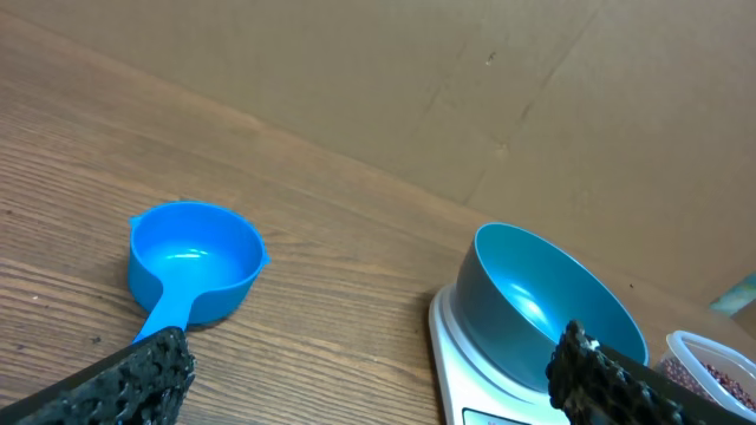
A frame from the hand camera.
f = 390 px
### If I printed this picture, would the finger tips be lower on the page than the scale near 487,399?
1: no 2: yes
1

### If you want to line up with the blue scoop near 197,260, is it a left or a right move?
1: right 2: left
2

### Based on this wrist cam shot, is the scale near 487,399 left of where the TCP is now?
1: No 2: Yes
1

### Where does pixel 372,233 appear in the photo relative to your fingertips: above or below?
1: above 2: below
1

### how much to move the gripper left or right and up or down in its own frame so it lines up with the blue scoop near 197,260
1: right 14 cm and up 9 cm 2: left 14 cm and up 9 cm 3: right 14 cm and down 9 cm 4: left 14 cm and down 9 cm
4

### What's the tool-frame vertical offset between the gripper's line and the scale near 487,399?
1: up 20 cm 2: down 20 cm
2

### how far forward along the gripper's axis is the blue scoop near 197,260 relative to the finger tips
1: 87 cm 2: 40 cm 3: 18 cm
3

